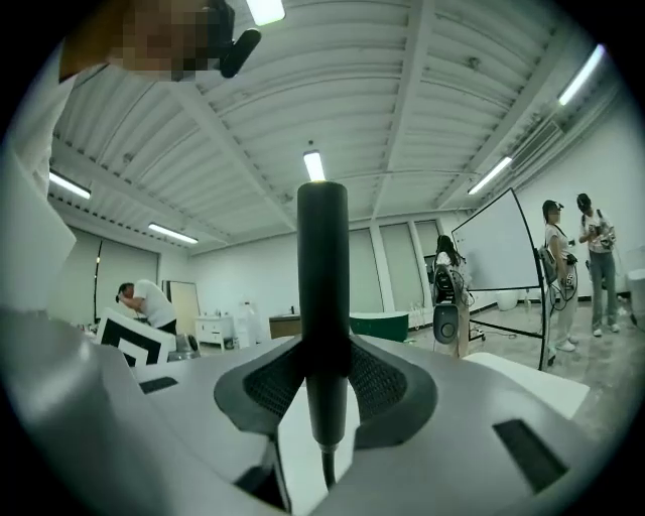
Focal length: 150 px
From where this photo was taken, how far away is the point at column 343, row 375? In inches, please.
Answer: 3.7 inches
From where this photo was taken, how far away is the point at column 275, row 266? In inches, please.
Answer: 123.5 inches
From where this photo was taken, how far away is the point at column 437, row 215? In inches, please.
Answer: 110.1 inches
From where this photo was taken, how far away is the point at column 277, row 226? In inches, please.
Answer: 125.3 inches
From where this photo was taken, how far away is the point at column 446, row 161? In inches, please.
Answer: 70.2 inches
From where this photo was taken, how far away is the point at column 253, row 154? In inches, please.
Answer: 62.2 inches
